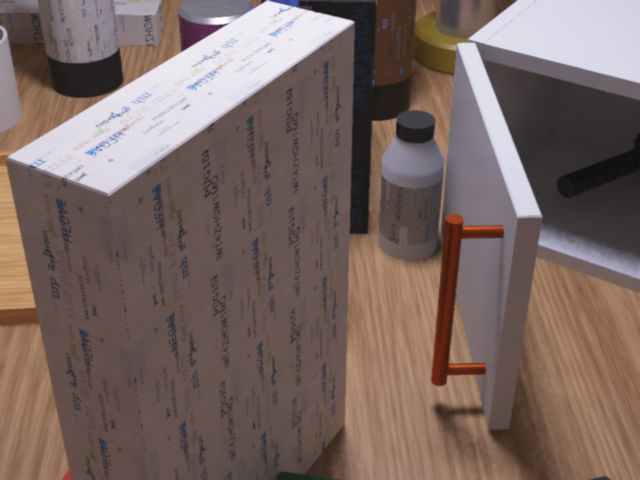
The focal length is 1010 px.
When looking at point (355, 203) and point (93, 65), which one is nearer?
point (355, 203)

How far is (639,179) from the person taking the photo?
2.960ft

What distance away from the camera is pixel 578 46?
0.753m

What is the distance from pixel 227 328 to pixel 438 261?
364 millimetres

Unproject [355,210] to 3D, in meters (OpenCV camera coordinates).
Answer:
(0.030, -0.025, 0.839)

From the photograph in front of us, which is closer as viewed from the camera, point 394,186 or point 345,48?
point 345,48

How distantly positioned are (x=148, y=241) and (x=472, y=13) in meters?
0.753

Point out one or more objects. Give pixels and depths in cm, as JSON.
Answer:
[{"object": "bolt", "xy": [600, 172], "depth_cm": 85.3}]

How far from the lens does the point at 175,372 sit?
457 millimetres

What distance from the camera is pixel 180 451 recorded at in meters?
0.484

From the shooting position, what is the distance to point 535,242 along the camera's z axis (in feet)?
1.895

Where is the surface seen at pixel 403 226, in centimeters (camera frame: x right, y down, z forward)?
(6.7, -1.1, 80.5)

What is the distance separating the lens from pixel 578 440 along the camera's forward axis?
66.1 centimetres

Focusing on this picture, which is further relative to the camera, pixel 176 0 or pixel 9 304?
pixel 176 0

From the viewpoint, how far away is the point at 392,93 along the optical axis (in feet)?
3.288

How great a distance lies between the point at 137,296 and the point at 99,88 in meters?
0.686

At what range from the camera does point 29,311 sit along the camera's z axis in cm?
75.1

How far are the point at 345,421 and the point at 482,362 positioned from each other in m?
0.101
